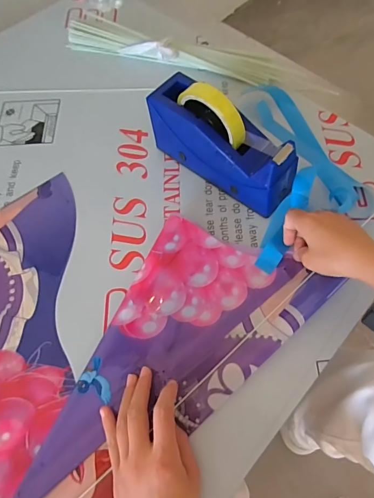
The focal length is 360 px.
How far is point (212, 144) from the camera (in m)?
0.433
